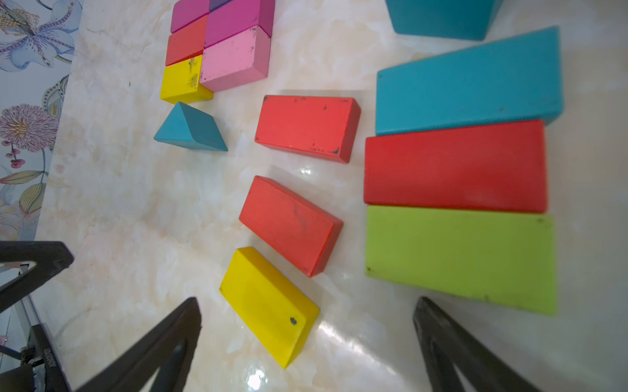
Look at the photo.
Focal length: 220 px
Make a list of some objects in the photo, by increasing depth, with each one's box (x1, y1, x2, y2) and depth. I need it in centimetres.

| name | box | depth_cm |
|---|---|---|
| green wooden block | [365, 205, 557, 315] | 7.5 |
| red wooden block | [364, 120, 547, 213] | 7.9 |
| teal rectangular block | [375, 27, 563, 135] | 7.9 |
| teal rectangular block | [386, 0, 503, 41] | 9.0 |
| yellow wooden block | [219, 247, 320, 368] | 11.5 |
| red wooden block | [239, 176, 343, 277] | 11.5 |
| red wooden block | [255, 95, 361, 163] | 11.7 |
| teal rectangular block | [154, 102, 228, 151] | 15.5 |
| pink wooden block | [200, 26, 270, 92] | 15.6 |
| pink wooden block | [204, 0, 275, 48] | 16.5 |
| yellow wooden block | [160, 55, 213, 104] | 19.5 |
| red wooden block | [166, 15, 208, 66] | 19.6 |

